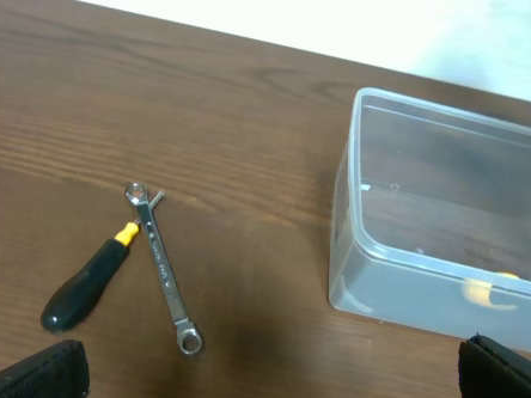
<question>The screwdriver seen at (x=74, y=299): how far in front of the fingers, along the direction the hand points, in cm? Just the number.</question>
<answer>14.3</answer>
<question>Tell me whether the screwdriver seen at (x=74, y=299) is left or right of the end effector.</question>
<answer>left</answer>
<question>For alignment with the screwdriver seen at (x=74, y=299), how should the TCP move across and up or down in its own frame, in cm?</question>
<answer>13.8 to the left, 9.7 down</answer>
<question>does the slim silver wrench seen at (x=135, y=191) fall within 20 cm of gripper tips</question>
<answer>no</answer>
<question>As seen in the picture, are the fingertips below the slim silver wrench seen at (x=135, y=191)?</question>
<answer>yes</answer>
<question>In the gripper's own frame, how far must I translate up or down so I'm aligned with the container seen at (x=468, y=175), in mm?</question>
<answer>63 down</answer>
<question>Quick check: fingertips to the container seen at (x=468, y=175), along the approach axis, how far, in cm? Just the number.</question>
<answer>30.0</answer>
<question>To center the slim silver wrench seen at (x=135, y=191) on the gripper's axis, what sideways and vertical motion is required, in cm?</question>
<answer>12.9 to the left, 6.5 down</answer>
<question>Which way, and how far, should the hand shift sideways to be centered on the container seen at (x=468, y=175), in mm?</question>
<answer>195 to the right</answer>
